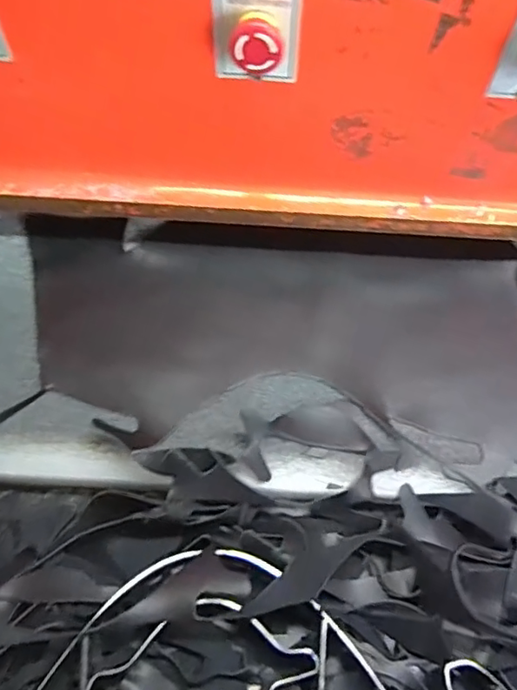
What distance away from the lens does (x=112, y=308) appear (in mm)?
563

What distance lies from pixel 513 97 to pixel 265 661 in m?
0.487

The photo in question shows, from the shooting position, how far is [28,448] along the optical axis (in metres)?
0.496

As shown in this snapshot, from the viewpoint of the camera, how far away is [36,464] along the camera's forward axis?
1.634 feet

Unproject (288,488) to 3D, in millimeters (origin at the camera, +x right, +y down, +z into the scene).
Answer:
(28, 124, 491)

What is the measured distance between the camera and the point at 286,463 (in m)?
0.499

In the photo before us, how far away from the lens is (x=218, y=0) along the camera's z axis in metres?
0.382

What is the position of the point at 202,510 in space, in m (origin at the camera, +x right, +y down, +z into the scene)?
(-0.045, 0.139, 0.482)

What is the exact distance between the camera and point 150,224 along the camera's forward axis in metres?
0.611

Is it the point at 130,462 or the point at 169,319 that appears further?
the point at 169,319

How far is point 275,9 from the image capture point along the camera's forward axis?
15.24 inches

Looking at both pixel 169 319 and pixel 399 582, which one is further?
pixel 169 319

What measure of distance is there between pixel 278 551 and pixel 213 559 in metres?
0.057

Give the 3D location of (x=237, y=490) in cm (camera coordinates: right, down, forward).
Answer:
(-1.5, 12.4, 48.8)

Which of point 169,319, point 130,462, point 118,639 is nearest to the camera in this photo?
point 118,639

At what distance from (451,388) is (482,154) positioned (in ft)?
0.705

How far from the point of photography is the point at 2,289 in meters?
0.573

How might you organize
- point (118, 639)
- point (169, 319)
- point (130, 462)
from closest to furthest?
point (118, 639), point (130, 462), point (169, 319)

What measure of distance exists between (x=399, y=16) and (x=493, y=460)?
0.371m

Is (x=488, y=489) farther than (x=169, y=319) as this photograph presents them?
No

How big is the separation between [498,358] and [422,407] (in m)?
0.092

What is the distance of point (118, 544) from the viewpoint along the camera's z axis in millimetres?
491

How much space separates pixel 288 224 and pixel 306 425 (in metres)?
0.199
